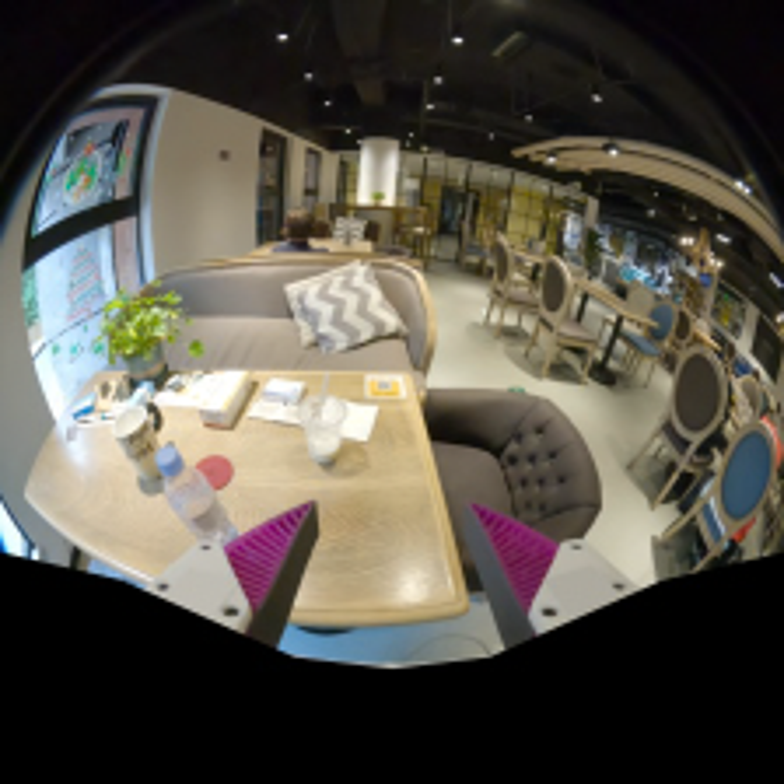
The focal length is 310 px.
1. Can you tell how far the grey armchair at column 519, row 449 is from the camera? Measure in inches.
34.9 in
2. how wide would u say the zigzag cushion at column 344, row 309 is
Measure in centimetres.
42.8 cm
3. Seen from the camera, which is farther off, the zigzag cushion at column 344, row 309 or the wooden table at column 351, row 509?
the zigzag cushion
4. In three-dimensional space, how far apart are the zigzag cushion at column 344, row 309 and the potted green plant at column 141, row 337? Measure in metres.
0.916 m
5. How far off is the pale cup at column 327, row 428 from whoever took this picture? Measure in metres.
0.504 m
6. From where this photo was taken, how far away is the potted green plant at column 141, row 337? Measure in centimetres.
60.0 cm
